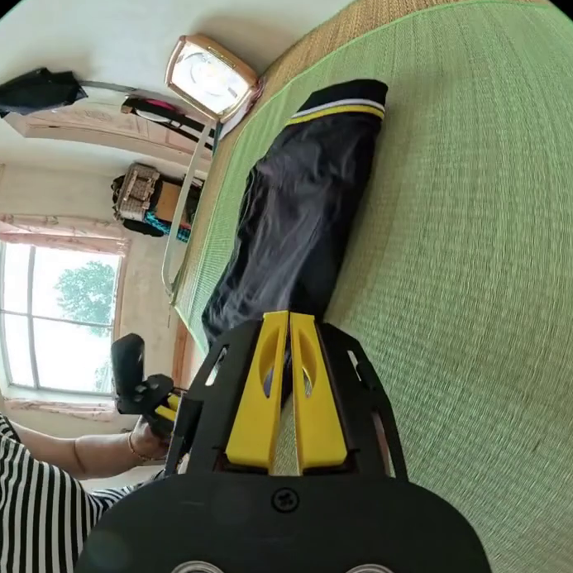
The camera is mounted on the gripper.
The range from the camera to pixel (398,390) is 16.6 centimetres.
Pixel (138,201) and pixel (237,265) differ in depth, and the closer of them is pixel (237,265).
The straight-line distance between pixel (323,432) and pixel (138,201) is 276.9 centimetres.
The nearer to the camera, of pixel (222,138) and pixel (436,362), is pixel (436,362).
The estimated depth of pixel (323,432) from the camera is 6.2 centimetres.
